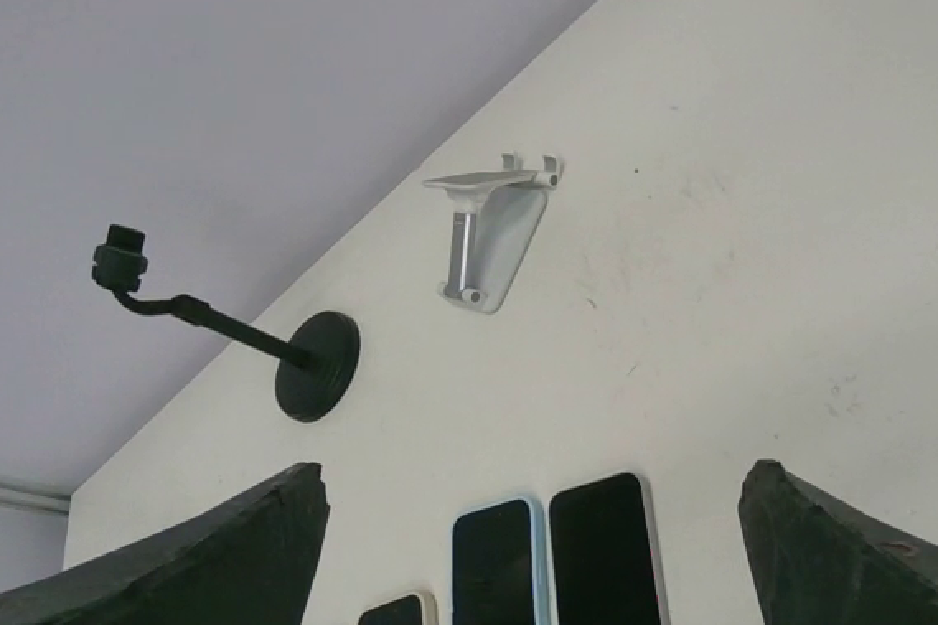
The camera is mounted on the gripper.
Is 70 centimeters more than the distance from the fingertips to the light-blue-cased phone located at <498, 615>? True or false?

True.

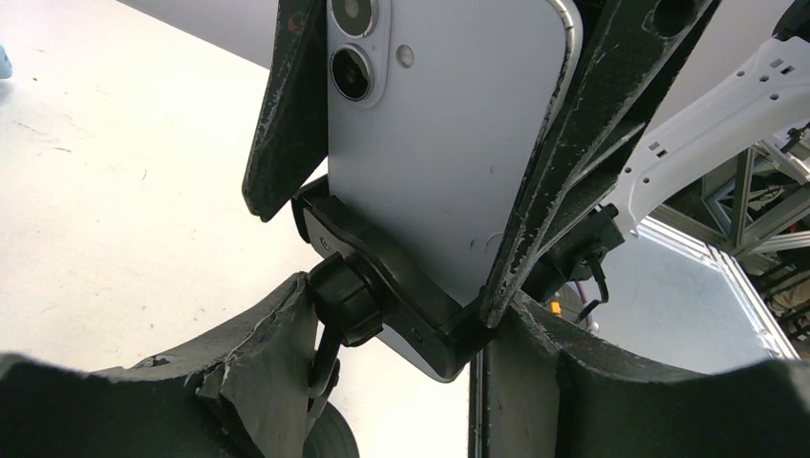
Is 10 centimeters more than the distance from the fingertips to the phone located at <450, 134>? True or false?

True.

